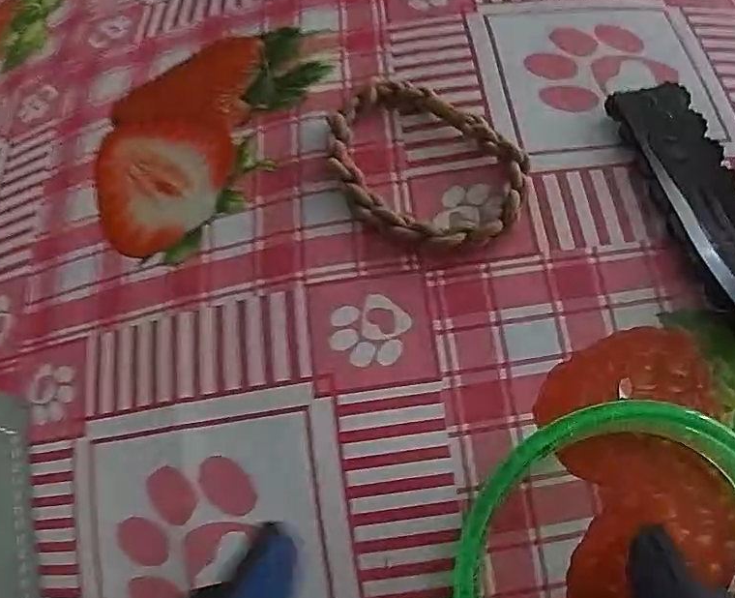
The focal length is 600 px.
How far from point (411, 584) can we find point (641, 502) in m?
0.06

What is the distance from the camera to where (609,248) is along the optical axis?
0.467ft

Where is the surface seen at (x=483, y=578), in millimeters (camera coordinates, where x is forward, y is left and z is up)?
(118, -24, -60)

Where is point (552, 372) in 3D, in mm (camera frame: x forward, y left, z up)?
(133, -43, -17)

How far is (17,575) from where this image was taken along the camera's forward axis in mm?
127

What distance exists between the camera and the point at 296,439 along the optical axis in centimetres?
13.7

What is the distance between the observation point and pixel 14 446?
0.14m

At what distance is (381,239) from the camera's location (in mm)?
154

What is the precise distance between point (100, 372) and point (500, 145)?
0.410ft

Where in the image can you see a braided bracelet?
(426, 170)

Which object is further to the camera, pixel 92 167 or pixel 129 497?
pixel 92 167

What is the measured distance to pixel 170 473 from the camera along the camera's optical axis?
0.458 ft

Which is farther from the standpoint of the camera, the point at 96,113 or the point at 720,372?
the point at 96,113

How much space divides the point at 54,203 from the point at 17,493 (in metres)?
0.10

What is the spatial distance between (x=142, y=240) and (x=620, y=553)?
15.3 centimetres

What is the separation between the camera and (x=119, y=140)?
18.8 cm

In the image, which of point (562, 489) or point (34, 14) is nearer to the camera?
point (562, 489)

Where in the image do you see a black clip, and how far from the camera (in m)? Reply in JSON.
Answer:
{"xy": [711, 219], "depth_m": 0.135}

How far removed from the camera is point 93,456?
146 mm
